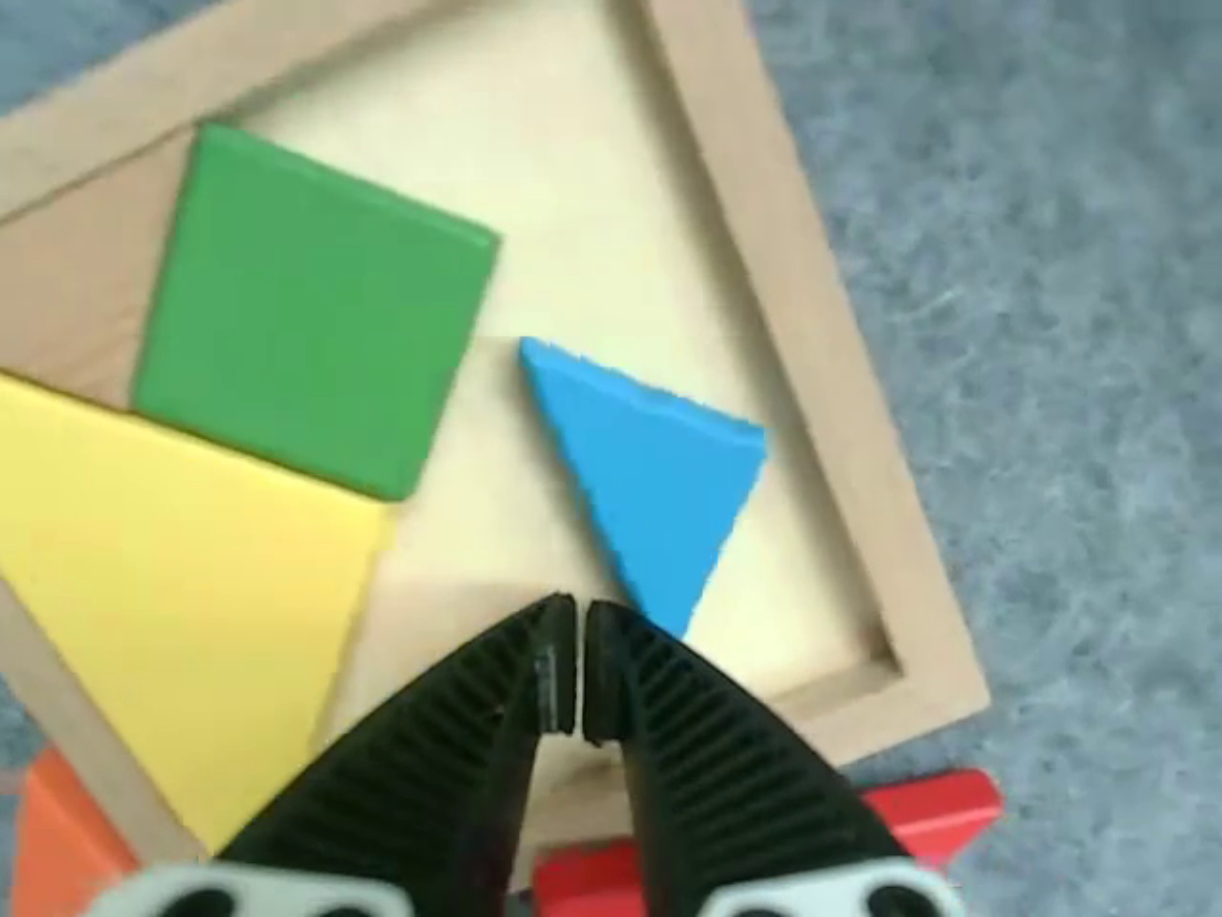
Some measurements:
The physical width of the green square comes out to four centimetres.
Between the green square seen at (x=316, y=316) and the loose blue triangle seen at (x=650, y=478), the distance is four centimetres.
